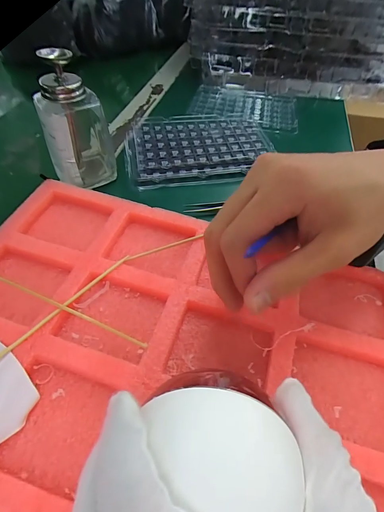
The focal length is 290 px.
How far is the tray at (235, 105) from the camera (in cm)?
45.4
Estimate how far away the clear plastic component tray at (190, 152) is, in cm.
36.9
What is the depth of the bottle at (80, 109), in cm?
28.9
